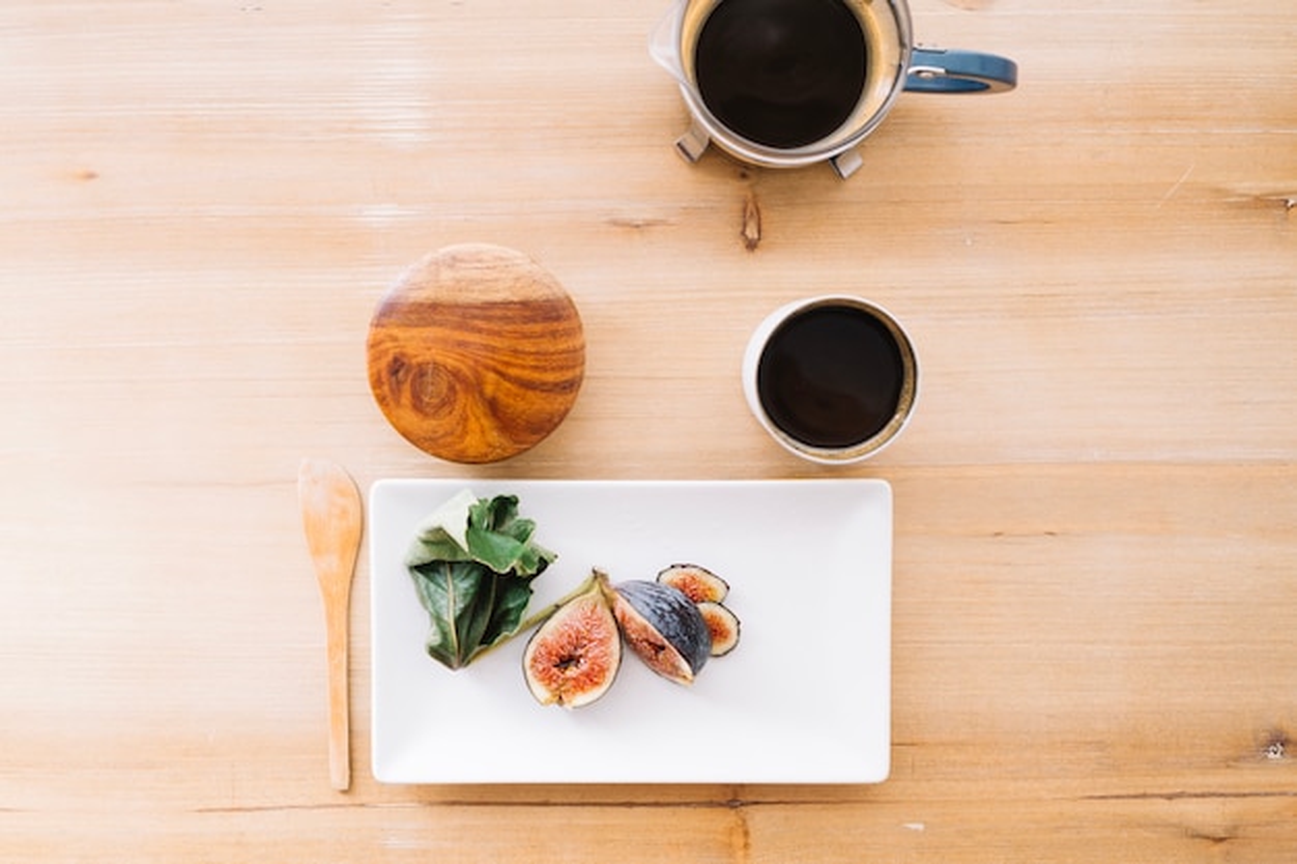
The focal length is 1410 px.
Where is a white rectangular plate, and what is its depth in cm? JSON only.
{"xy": [647, 715], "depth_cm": 66.1}
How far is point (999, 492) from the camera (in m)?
0.673
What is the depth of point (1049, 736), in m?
0.680
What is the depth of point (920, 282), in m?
0.669
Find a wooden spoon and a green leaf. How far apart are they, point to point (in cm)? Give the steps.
Wooden spoon: at (334, 587), depth ~ 66.8 cm
Green leaf: at (473, 574), depth ~ 62.3 cm
Gap across the image ~ 7.2 cm
Depth gap = 66.8 - 62.3 = 4.5 cm
Distance = sqrt(gap across the image**2 + depth gap**2) = sqrt(7.2**2 + 4.5**2) = 8.5 cm
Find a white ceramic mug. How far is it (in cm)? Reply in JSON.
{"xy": [831, 378], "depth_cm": 62.7}
